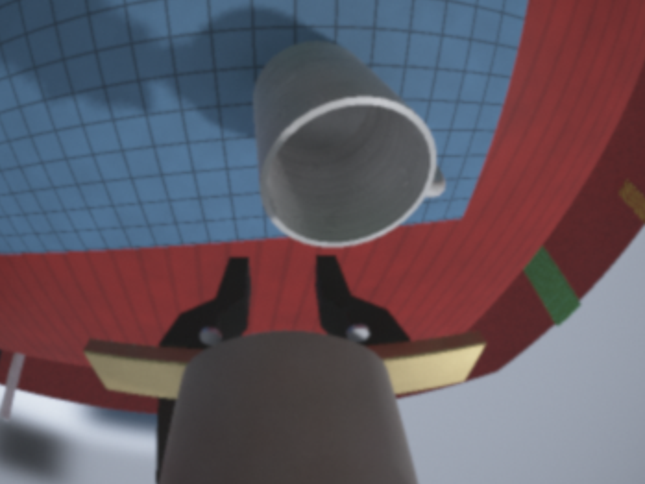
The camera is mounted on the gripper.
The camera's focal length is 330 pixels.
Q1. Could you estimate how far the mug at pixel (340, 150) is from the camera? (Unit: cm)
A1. Somewhere near 22 cm.

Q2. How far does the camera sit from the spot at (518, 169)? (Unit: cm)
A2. It's about 30 cm away.

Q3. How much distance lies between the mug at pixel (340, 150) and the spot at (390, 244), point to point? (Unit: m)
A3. Just about 0.14 m.

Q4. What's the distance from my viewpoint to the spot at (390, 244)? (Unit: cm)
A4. About 34 cm from the camera.

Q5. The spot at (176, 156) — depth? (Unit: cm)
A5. Somewhere near 21 cm.

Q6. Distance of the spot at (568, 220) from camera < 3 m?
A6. yes

